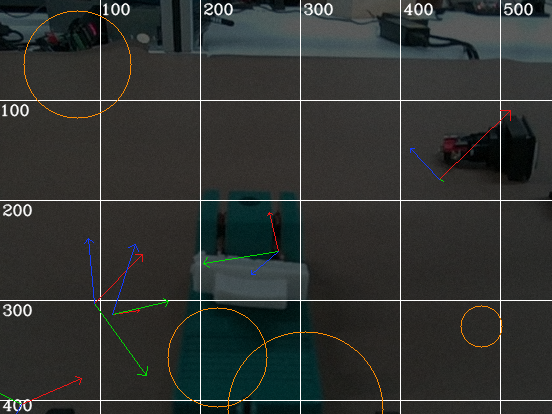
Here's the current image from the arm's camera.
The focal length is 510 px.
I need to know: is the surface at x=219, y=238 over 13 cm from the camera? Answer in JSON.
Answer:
{"result": true}
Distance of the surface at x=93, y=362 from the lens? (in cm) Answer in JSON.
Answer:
{"result_cm": 18.3}
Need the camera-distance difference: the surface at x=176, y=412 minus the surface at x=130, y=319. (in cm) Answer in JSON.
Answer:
{"result_cm": -7.2}
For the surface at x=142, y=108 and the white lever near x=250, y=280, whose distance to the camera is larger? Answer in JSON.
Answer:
{"result": "surface at x=142, y=108"}
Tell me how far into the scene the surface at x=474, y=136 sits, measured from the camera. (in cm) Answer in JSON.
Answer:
{"result_cm": 38.1}
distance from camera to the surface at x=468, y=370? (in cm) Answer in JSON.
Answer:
{"result_cm": 19.1}
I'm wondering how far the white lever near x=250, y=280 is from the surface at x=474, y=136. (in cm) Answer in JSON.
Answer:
{"result_cm": 27.9}
